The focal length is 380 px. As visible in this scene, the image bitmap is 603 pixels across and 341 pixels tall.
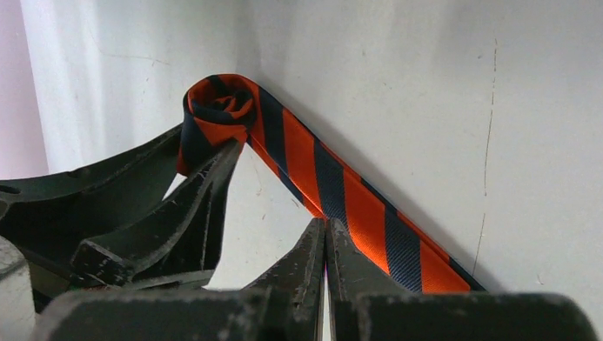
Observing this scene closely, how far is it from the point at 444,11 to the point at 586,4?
0.173 ft

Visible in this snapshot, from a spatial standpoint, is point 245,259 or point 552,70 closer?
point 552,70

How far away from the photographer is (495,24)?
148 millimetres

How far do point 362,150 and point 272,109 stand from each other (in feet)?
0.215

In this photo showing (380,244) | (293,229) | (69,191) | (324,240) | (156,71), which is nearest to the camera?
(324,240)

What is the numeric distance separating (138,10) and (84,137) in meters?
0.230

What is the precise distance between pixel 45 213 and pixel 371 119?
0.153 m

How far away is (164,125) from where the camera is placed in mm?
351

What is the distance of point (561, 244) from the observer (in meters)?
0.146

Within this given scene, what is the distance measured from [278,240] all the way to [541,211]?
0.568 feet

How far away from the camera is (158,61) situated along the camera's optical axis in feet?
1.100

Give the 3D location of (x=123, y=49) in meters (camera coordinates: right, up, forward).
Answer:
(-0.171, 0.117, 0.376)

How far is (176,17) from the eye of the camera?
0.303 m

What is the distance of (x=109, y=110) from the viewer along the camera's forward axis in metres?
0.429

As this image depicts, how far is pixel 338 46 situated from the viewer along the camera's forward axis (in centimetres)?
20.4

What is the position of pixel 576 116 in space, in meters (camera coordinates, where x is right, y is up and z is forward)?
(0.104, 0.021, 0.135)

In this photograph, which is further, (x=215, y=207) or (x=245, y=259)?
(x=245, y=259)

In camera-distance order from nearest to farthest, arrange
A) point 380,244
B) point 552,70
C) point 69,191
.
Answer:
1. point 552,70
2. point 69,191
3. point 380,244

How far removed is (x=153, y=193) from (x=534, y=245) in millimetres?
197

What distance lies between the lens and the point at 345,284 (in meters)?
0.080

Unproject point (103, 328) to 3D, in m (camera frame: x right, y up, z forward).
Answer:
(-0.017, -0.014, 0.034)

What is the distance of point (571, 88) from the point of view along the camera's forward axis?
13.4cm

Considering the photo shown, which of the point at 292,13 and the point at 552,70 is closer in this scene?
the point at 552,70
